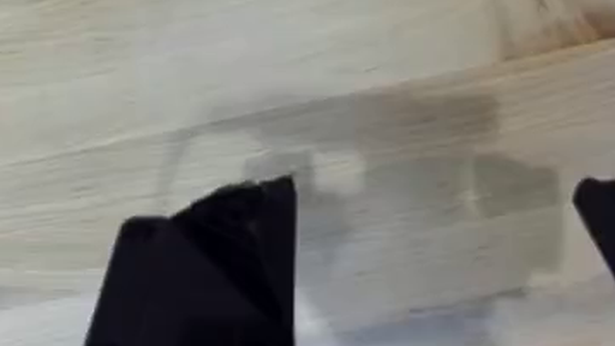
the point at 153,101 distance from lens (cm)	39.6
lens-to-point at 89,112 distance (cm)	39.9
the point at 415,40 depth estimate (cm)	38.3
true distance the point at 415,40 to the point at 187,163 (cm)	16.2
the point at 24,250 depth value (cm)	40.4
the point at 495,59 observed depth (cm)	38.1
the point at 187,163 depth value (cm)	39.5
